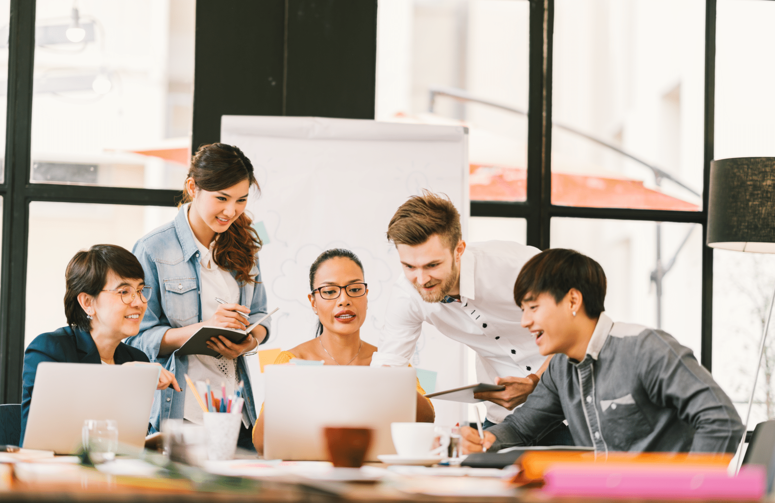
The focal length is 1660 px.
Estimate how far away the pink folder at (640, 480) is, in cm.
266.4
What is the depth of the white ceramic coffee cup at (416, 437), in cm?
323.4
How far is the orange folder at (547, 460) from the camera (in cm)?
293.7
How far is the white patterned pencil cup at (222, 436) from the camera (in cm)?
328.9
